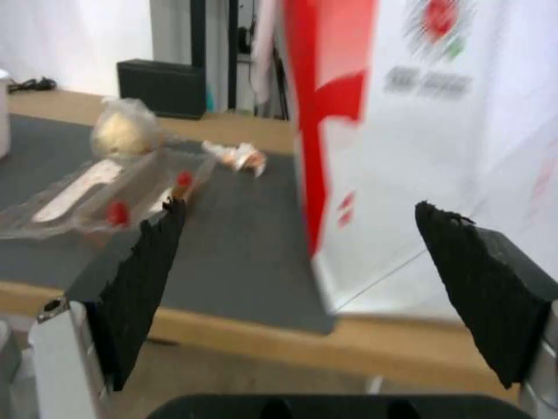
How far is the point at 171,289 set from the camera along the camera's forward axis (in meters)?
0.280

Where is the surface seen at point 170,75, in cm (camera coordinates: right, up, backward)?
(-28.1, 25.5, -71.7)

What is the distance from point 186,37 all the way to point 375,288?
1013mm

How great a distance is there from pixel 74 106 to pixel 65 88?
0.742 feet

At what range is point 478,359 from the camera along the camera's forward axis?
276 millimetres

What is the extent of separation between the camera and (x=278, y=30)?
0.973 feet

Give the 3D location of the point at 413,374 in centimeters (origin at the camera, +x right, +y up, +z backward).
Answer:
(13.2, -12.3, -28.1)

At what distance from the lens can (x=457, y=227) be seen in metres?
0.101

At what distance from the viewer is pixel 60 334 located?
0.063 meters

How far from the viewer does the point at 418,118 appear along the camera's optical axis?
22.6 centimetres

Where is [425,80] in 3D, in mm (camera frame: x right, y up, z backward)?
(111, 74, -218)

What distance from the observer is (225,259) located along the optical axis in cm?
32.4

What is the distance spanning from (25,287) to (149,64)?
22.67 inches

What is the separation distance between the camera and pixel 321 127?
0.258 m

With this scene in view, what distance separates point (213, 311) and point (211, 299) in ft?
0.039

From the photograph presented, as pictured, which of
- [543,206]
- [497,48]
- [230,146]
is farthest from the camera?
[230,146]

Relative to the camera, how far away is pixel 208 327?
262mm

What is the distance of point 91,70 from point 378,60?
3.169ft

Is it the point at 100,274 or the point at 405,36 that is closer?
the point at 100,274

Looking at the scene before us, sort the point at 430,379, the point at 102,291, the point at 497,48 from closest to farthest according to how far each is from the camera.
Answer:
the point at 102,291, the point at 497,48, the point at 430,379

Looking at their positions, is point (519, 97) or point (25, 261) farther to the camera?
point (25, 261)

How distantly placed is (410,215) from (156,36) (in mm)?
878

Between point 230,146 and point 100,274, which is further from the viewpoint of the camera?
point 230,146
